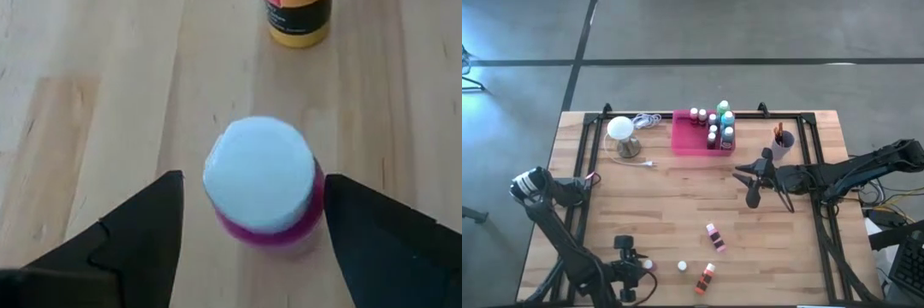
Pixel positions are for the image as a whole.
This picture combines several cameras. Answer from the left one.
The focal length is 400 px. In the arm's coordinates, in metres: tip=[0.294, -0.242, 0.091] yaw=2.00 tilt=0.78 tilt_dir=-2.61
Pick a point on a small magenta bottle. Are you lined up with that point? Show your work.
Small magenta bottle: pixel (263, 190)
Where the gripper would land if it went straight down: (255, 188)
Offset right in the image ≈ 0.001 m
Offset up in the image ≈ -0.004 m
Image right, in the arm's axes = (cos(yaw), sin(yaw)) = (cos(2.00), sin(2.00)) = (-0.416, 0.909)
Image up, in the arm's axes = (-sin(yaw), cos(yaw)) = (-0.909, -0.416)
Move = offset right · image right + offset up · image up = 0.001 · (-0.416, 0.909) + (-0.004) · (-0.909, -0.416) = (0.003, 0.003) m
New position = tip + move = (0.294, -0.242) + (0.003, 0.003) = (0.297, -0.239) m
Length of the move = √(0.003² + 0.003²) = 0.004 m
Lined up (within 0.02 m)? 0.004 < 0.02, so yes
